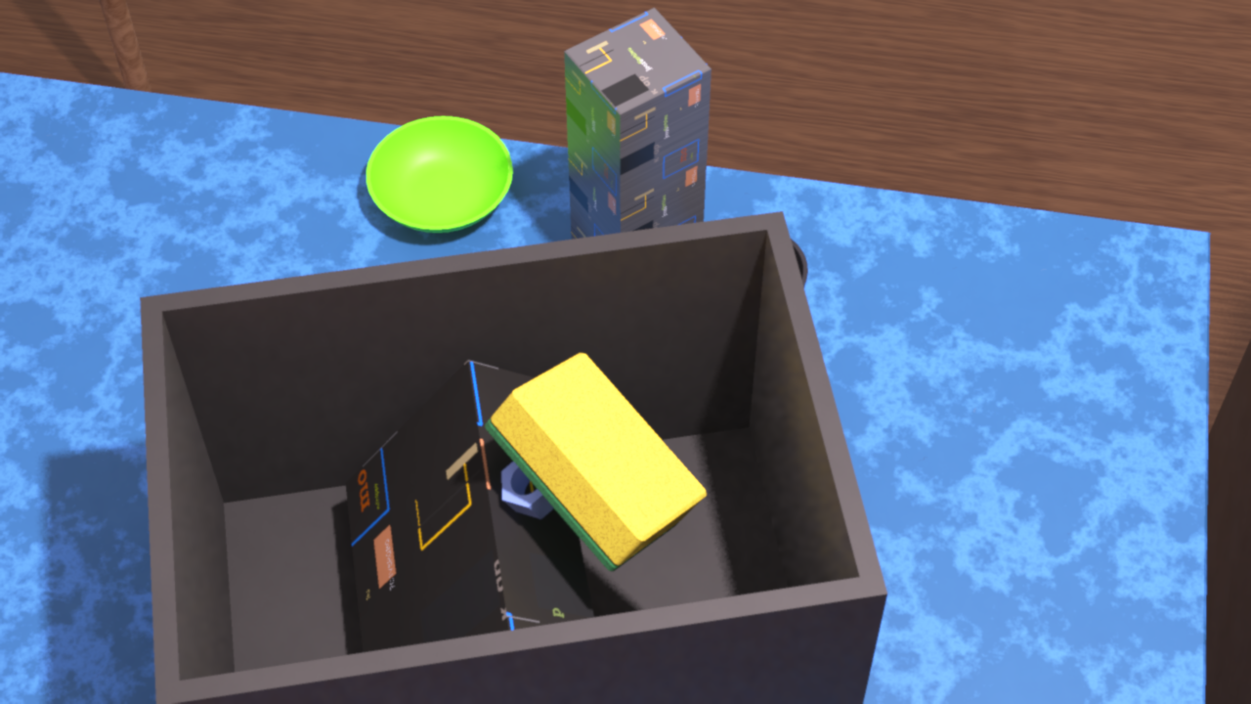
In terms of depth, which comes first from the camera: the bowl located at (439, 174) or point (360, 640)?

It looks like point (360, 640) is nearer.

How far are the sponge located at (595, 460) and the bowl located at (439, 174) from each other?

Just about 44 cm.

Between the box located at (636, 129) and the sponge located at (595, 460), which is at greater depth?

I think the box.

